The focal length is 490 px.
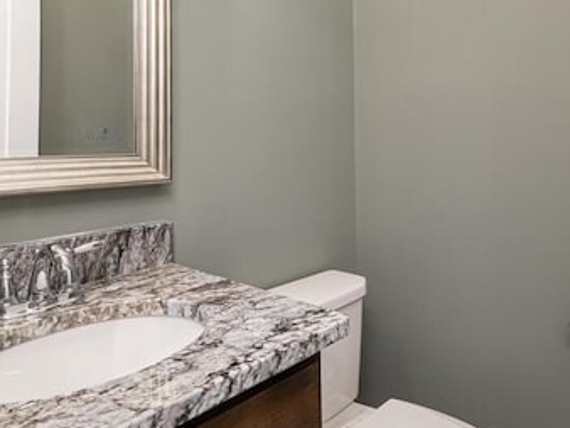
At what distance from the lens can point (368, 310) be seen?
1.78m

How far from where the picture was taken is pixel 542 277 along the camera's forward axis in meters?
1.33

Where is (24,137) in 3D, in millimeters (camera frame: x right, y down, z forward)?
(-522, -160, 1001)

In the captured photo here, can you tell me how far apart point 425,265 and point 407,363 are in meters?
0.35

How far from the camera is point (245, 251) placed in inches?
55.3

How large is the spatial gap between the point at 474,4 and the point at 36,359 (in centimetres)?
138

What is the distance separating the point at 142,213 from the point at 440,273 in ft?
3.05

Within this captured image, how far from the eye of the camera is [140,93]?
44.7 inches

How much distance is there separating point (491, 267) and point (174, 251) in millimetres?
902

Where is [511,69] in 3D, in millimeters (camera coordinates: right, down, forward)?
(647, -412, 1305)

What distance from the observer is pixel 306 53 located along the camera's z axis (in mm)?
1505

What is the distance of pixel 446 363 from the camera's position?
158cm

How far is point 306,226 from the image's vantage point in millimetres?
1572

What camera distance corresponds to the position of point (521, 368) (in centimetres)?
141

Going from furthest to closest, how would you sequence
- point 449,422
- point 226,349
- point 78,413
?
1. point 449,422
2. point 226,349
3. point 78,413

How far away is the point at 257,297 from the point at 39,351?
1.25 ft

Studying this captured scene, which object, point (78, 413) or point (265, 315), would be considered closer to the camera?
point (78, 413)

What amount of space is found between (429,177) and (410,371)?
65 centimetres

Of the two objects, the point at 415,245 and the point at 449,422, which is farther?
the point at 415,245

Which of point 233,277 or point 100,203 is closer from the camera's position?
point 100,203

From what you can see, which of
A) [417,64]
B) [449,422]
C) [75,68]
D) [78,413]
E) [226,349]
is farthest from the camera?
[417,64]

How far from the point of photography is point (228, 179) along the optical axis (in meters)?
1.35

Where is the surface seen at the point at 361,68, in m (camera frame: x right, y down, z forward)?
(0.28, -0.52, 1.67)
